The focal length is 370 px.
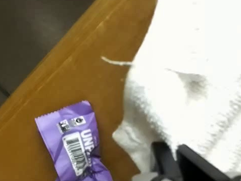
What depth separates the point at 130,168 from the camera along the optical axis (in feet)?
0.952

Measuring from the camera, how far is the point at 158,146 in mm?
161

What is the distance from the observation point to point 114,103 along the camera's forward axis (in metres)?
0.275

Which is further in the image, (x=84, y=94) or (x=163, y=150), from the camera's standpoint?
(x=84, y=94)

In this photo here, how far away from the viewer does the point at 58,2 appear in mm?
1120

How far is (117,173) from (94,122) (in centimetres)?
4.8

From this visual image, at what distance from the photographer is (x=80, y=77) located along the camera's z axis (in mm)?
277

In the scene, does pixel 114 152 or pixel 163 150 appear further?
pixel 114 152

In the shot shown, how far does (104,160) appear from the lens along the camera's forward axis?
29.4cm

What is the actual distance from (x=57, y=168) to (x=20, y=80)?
101.9cm

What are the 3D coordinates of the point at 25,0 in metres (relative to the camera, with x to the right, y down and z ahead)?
(-0.290, -0.273, 1.146)

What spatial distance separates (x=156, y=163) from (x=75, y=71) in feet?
0.466

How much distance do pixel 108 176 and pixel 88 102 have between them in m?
0.062

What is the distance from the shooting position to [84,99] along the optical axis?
28.2 centimetres

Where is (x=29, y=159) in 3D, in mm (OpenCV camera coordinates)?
(-81, 61, 321)

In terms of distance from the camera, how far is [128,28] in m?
0.253

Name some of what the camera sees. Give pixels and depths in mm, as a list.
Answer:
- purple packet (74, 148): 274 mm

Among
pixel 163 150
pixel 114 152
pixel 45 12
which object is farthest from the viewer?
pixel 45 12
